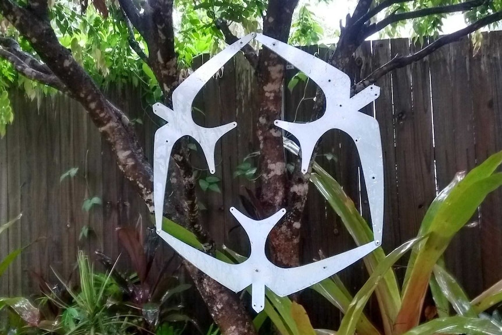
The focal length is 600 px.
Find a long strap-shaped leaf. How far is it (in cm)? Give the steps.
Pixel: (453, 292)
Edge pixels: (434, 265), (472, 317)
Size in pixels = sqrt((472 - 434)**2 + (317 - 265)**2) = 64 px
Real size ~ 22.6 cm
Depth = focal length * real size / size in pixels = 600 * 22.6 / 64 = 211.9 cm
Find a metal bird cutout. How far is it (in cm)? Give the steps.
Pixel: (307, 140)
Edge pixels: (254, 308), (303, 52)
Size in pixels = sqrt((303 - 254)**2 + (308 - 52)**2) = 261 px
Real size ~ 85.8 cm
Depth = focal length * real size / size in pixels = 600 * 85.8 / 261 = 197.2 cm
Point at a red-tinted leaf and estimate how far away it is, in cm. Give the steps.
Pixel: (134, 250)
Edge pixels: (124, 227), (145, 280)
Size in pixels = sqrt((145 - 124)**2 + (280 - 227)**2) = 57 px
Real size ~ 24.5 cm
Depth = focal length * real size / size in pixels = 600 * 24.5 / 57 = 257.9 cm
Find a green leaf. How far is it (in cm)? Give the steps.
Pixel: (358, 235)
Edge pixels: (285, 137), (398, 310)
Size in pixels = sqrt((398 - 285)**2 + (310 - 137)**2) = 207 px
Real size ~ 77.5 cm
Depth = focal length * real size / size in pixels = 600 * 77.5 / 207 = 224.6 cm
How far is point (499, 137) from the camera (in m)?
2.659
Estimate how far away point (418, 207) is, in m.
2.690
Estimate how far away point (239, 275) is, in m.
1.997
